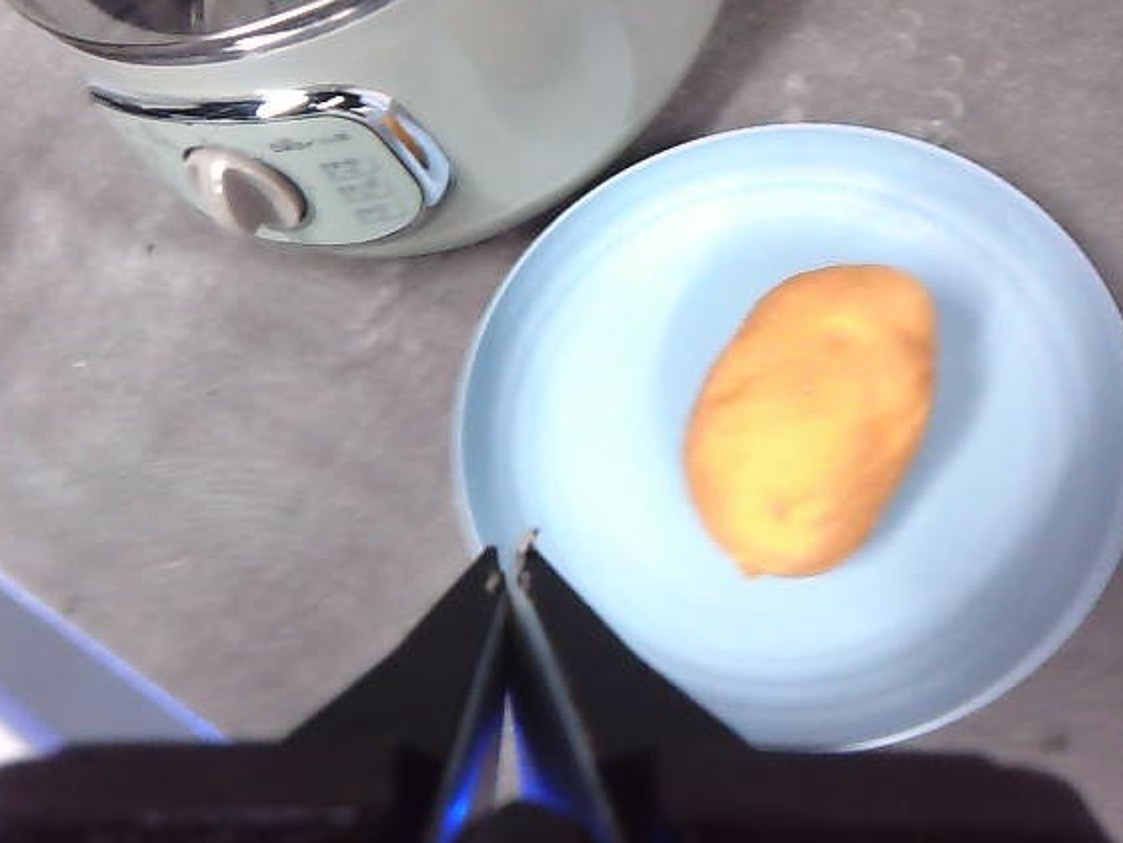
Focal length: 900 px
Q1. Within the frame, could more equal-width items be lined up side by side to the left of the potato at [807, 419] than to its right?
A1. yes

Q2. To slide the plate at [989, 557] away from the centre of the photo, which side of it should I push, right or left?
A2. left

